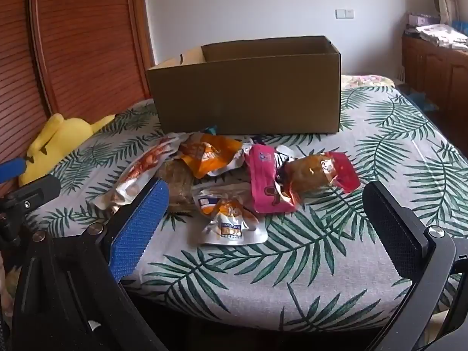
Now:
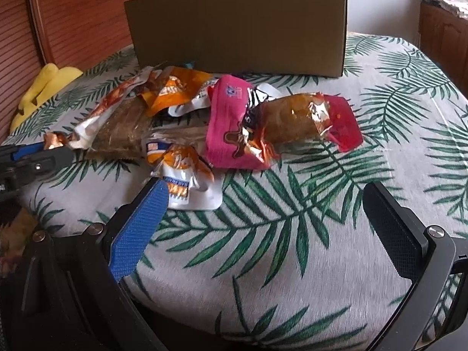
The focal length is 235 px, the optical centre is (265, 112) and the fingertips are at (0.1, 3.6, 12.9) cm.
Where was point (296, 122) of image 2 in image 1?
[313, 176]
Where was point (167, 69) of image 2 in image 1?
[195, 135]
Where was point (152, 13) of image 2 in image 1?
[175, 86]
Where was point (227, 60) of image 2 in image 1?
[243, 123]
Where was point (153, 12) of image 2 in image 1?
[176, 85]
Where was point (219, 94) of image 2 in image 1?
[254, 160]
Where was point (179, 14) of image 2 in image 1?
[200, 86]
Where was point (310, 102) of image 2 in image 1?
[321, 161]
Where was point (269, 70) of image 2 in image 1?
[280, 131]
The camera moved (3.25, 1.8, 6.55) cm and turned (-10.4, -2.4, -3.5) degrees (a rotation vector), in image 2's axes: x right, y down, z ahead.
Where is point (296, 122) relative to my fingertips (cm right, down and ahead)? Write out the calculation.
Match in image 1: (313, 176)
Lens distortion: too large to triangulate
Depth by eye ≈ 16.3 cm
Right of the camera = (x - centre x) * depth / focal length = (296 - 265) * 16.3 / 235 = 2.2 cm
Down from the camera = (y - centre y) * depth / focal length = (122 - 112) * 16.3 / 235 = 0.7 cm
Offset = (right, down, depth) - fingertips = (2.2, 0.7, 16.3) - (0.1, 3.6, 12.9) = (2.1, -2.9, 3.4) cm
Would the fingertips close on that exact spot? no
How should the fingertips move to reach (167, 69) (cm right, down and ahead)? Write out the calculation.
Match in image 1: (195, 135)
Lens distortion: too large to triangulate
Depth by eye ≈ 25.6 cm
Right of the camera ≈ -11.5 cm
Down from the camera ≈ -5.0 cm
Offset = (right, down, depth) - fingertips = (-11.5, -5.0, 25.6) - (0.1, 3.6, 12.9) = (-11.6, -8.6, 12.7) cm
Would the fingertips close on that exact spot? no
